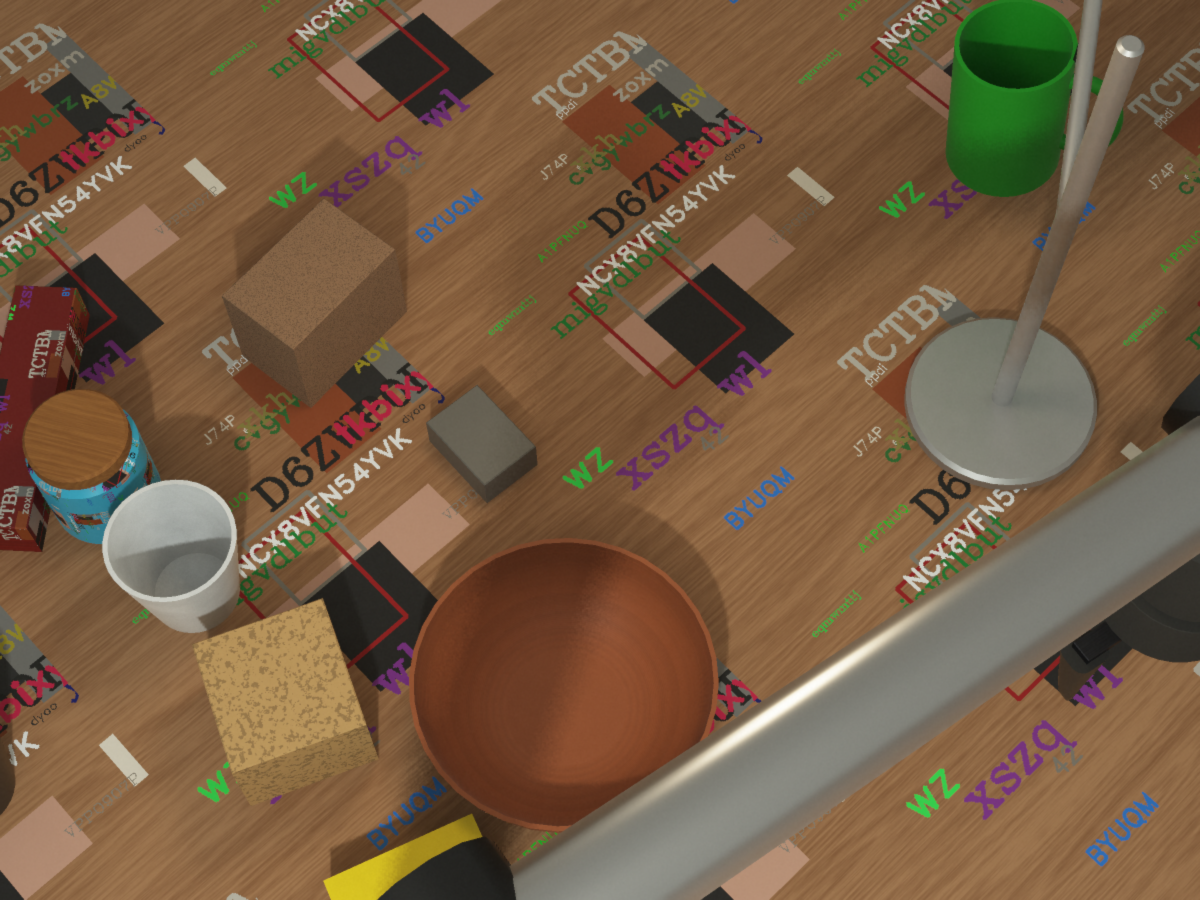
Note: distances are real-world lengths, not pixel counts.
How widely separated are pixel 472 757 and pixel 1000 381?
0.428 meters

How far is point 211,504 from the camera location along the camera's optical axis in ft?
4.062

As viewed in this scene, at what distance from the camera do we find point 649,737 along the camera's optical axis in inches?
48.50

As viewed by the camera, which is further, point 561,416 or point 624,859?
point 561,416

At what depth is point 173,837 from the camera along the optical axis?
1.215m

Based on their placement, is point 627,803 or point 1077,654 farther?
point 1077,654

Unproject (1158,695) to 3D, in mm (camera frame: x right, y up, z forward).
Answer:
(356, -157, 1250)

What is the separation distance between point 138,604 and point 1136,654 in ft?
2.131

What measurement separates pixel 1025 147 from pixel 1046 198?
0.155 metres

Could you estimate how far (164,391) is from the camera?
1.357 m

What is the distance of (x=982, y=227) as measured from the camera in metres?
1.410

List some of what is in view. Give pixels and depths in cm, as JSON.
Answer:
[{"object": "jar", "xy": [85, 459], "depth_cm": 122.6}]

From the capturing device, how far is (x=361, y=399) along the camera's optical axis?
53.23 inches

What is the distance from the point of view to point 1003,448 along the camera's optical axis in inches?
51.76

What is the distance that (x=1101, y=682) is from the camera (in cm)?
125.4

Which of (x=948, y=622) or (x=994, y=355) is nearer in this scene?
(x=948, y=622)

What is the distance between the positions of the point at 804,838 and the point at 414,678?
26.0 cm

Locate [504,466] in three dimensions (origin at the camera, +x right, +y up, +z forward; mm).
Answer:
(-63, -11, 1296)
